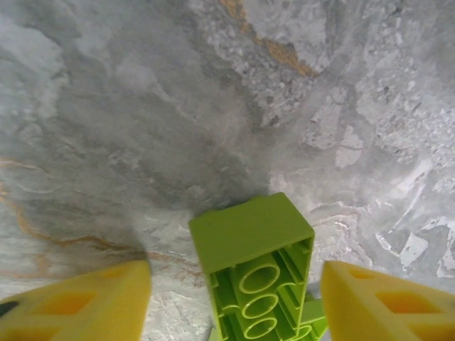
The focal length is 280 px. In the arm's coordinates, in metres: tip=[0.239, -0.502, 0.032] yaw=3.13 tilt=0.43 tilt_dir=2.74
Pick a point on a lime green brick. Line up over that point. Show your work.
Lime green brick: at (249, 259)
Where the gripper would land: (234, 275)
Offset right in the image ≈ 0.000 m
Offset up in the image ≈ 0.021 m
Image right, in the arm's axes = (cos(yaw), sin(yaw)) = (cos(3.13), sin(3.13)) = (-1.000, 0.012)
Image up, in the arm's axes = (-sin(yaw), cos(yaw)) = (-0.012, -1.000)
Move = offset right × image right + offset up × image up = 0.000 × (-1.000, 0.012) + 0.021 × (-0.012, -1.000) = (0.000, -0.021) m
Goal = tip + move = (0.239, -0.502) + (0.000, -0.021) = (0.239, -0.523) m
Length of the move = √(0.000² + (-0.021)²) = 0.021 m
Lined up to begin with (within 0.02 m)? 0.021 ≥ 0.02, so no
